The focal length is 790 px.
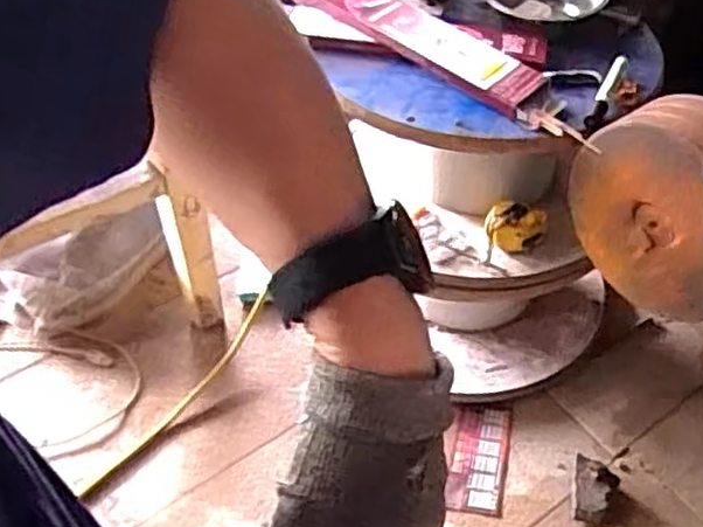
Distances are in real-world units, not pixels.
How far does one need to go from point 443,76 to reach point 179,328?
1.845 feet

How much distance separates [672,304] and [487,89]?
291mm

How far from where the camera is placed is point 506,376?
1.073 m

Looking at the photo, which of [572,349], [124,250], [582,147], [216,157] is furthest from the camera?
[124,250]

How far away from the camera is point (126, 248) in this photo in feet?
3.957

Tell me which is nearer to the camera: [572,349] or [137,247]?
[572,349]

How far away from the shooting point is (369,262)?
0.352 metres

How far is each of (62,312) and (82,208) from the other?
0.971ft

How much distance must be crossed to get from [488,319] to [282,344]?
0.293m

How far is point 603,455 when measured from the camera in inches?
38.85

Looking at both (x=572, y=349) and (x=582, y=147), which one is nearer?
(x=582, y=147)

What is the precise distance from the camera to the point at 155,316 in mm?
1196

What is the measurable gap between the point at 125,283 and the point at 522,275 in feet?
1.947

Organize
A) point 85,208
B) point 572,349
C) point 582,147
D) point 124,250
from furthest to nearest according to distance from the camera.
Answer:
point 124,250, point 572,349, point 85,208, point 582,147

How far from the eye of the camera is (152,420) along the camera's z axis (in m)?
1.088

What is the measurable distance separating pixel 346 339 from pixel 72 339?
901 millimetres

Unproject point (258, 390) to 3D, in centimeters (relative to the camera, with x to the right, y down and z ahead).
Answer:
(-11.4, 16.8, 110.7)

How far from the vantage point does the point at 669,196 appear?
2.288ft

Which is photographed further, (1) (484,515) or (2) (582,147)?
(1) (484,515)

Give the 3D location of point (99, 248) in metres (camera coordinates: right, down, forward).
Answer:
(-0.333, -0.023, 1.185)

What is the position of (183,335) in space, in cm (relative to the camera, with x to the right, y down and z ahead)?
(-22.3, 10.0, 118.6)

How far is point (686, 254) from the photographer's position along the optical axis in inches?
27.86

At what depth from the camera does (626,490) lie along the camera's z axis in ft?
3.116
